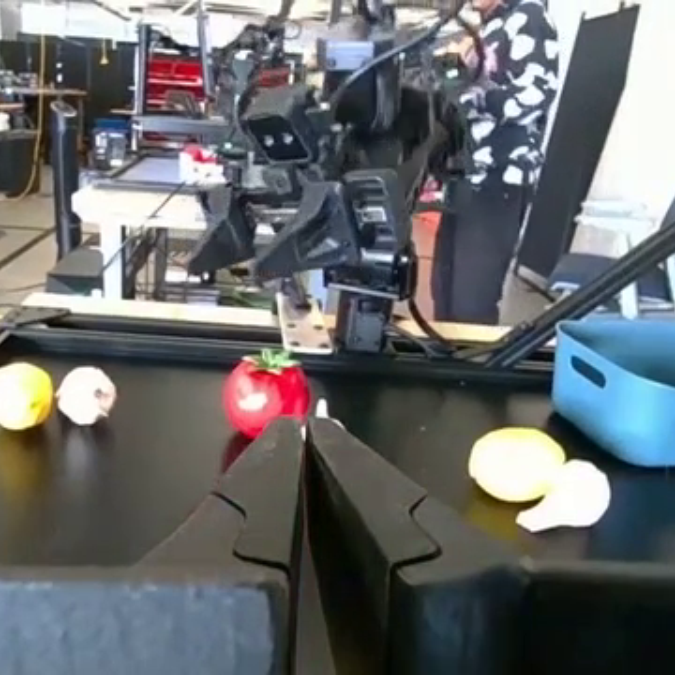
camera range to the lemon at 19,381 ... 46 centimetres
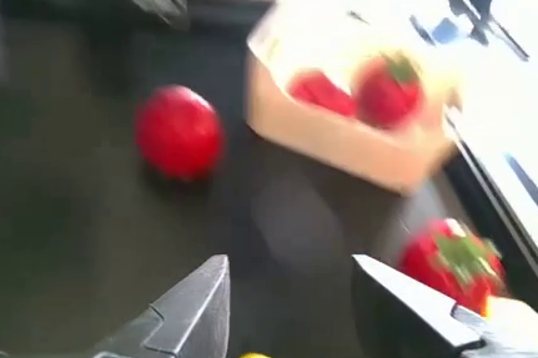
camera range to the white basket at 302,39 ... 43 centimetres
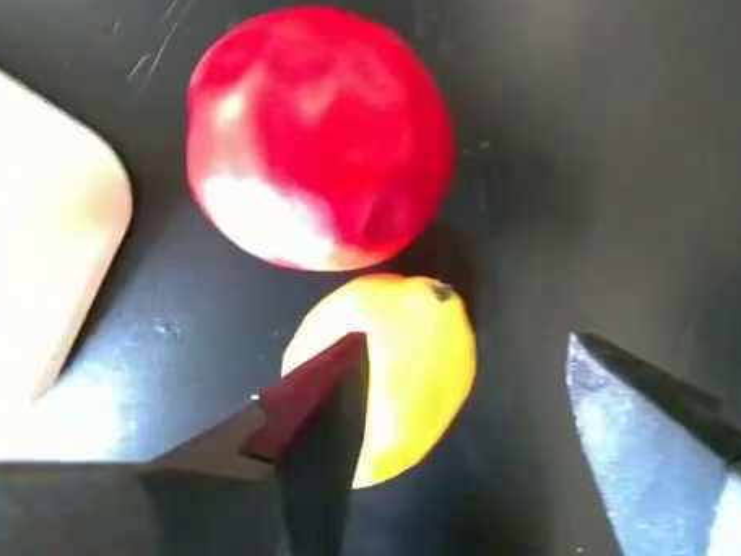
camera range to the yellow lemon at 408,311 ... 14 centimetres
